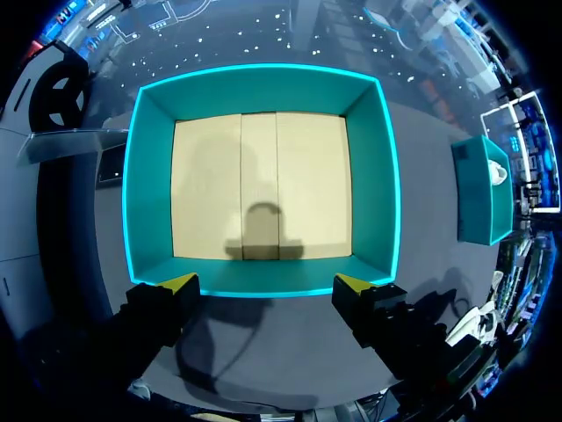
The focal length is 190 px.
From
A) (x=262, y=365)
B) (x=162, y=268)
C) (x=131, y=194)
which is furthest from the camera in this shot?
(x=262, y=365)

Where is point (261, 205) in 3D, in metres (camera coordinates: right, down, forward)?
(-0.024, -0.009, 0.332)

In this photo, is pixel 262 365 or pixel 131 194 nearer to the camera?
pixel 131 194

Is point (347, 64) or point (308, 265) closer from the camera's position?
point (308, 265)

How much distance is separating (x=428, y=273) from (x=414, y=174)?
0.272 metres

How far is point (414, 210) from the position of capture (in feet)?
1.145

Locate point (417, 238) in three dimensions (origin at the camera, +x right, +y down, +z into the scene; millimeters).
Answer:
(347, 68, 351)

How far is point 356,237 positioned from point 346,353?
0.323m

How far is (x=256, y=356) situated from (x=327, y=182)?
422 millimetres

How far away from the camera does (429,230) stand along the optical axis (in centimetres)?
35.2

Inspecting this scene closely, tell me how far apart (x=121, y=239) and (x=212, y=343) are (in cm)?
32.3

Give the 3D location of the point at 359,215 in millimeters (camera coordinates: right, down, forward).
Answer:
(152, 9, 310)

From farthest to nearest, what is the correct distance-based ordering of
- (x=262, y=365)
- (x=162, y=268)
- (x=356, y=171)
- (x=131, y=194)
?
(x=262, y=365) → (x=356, y=171) → (x=162, y=268) → (x=131, y=194)

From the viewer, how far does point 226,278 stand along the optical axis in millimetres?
240

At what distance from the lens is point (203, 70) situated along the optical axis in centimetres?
19.2

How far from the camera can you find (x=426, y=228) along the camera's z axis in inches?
13.84

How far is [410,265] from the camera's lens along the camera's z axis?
0.351 m

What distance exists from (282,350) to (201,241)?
1.010ft

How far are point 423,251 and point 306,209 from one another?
0.339 meters

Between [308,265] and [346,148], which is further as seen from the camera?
[346,148]

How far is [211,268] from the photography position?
0.278 meters

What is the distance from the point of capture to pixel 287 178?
1.092 feet

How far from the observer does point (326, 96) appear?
10.42 inches
